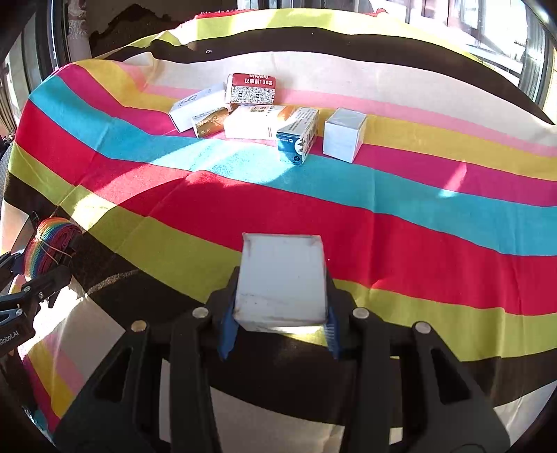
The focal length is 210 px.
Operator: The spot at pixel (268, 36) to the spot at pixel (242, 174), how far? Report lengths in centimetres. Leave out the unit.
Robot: 24.7
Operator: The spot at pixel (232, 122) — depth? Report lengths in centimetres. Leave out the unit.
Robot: 24.1
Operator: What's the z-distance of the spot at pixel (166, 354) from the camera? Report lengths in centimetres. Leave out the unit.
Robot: 6.1
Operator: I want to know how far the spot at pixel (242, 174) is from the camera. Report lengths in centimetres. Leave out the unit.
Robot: 20.7
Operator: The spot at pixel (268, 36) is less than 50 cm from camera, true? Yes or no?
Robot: yes
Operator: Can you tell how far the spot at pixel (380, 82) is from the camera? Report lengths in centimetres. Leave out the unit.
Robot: 23.3
